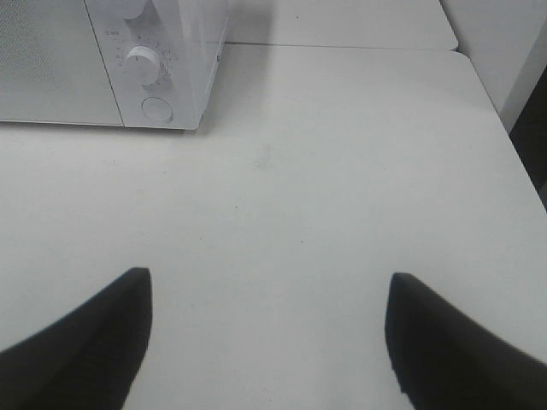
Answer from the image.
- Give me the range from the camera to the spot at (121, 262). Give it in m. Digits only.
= 0.41
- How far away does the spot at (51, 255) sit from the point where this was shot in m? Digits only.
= 0.42
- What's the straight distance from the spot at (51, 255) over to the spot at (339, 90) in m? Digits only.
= 0.42
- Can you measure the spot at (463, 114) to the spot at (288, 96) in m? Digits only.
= 0.24
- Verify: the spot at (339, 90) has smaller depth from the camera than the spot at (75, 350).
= No
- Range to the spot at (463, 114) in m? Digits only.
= 0.57
